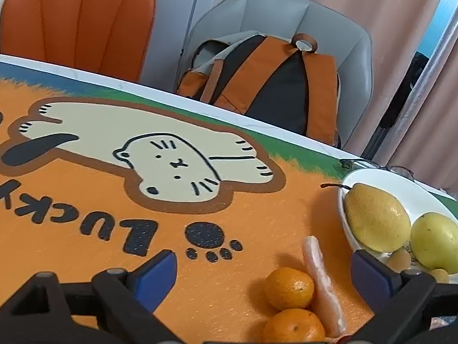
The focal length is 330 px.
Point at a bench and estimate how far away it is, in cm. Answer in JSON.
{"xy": [49, 236], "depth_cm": 22.9}
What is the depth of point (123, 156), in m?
0.33
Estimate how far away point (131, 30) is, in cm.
82.1
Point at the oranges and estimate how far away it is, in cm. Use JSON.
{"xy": [290, 287], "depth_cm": 24.0}
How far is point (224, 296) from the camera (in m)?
0.25
